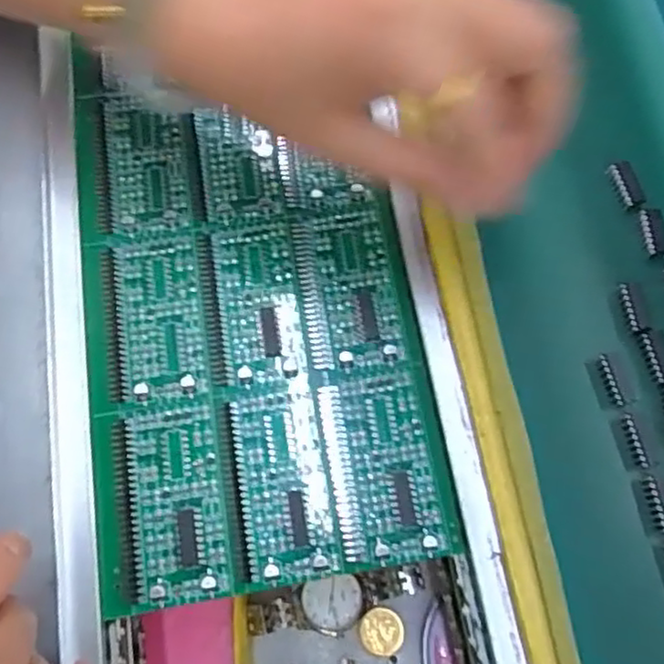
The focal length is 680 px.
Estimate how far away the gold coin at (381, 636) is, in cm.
29.7
